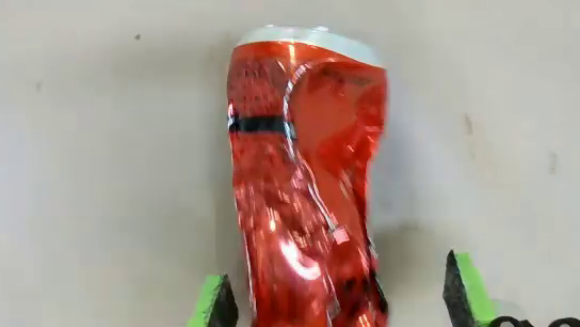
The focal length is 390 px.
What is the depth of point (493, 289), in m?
0.169
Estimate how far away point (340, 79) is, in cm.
11.4
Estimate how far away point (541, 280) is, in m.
0.169
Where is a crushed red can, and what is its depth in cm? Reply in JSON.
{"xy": [309, 218], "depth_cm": 12.0}
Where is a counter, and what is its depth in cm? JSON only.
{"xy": [63, 122], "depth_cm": 15.5}
